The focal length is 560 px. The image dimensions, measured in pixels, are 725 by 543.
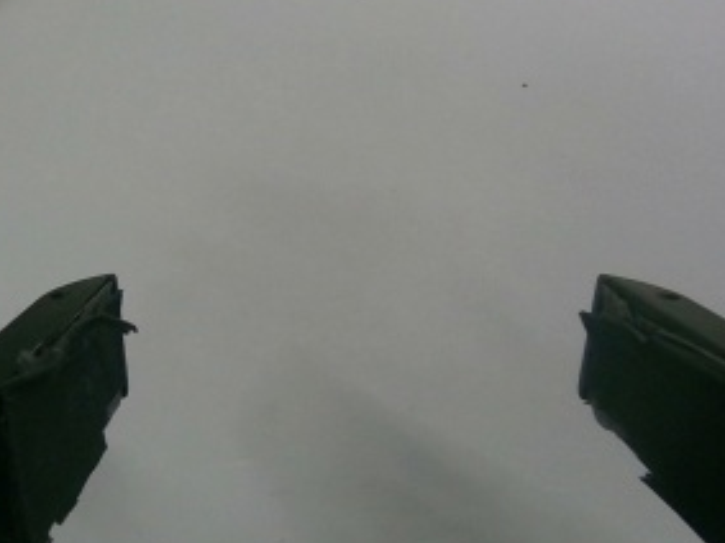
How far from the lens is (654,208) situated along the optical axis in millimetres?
193

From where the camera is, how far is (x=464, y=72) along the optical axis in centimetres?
22.2

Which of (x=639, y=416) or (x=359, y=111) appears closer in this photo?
(x=639, y=416)

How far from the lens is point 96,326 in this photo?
7.8 centimetres

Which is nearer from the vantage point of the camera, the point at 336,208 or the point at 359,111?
the point at 336,208

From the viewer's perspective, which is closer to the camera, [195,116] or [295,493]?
[295,493]

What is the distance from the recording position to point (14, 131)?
178 mm

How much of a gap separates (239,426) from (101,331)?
0.062m

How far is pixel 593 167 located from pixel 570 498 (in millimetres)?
114

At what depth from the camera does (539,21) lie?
9.83 inches

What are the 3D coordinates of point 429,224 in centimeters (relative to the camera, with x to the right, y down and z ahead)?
(2.0, -1.5, 17.6)

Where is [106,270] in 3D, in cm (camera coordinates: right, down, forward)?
(-7.3, 0.0, 15.2)

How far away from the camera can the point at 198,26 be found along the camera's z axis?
0.221 m

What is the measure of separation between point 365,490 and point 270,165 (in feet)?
0.346

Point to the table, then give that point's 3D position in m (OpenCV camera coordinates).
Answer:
(339, 129), at (-0.009, -0.050, 0.196)

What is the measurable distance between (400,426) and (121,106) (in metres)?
0.145

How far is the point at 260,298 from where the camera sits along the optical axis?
154 mm

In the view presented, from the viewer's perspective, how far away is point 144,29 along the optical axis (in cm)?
21.8
